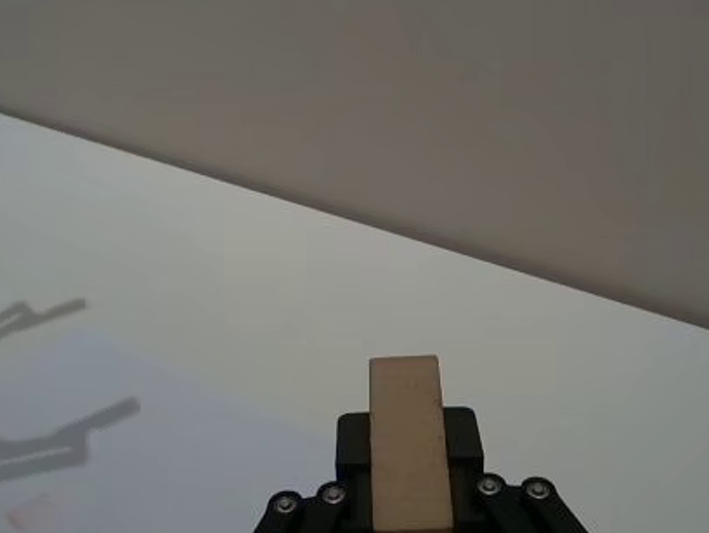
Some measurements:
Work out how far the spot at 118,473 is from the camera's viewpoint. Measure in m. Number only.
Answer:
0.310
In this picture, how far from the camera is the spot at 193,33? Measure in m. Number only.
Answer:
0.464
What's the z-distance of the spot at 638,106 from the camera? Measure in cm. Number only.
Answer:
35.4
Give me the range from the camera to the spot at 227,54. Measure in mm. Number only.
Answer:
460
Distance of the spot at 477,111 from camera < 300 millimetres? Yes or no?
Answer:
no
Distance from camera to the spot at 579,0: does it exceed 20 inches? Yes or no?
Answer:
no
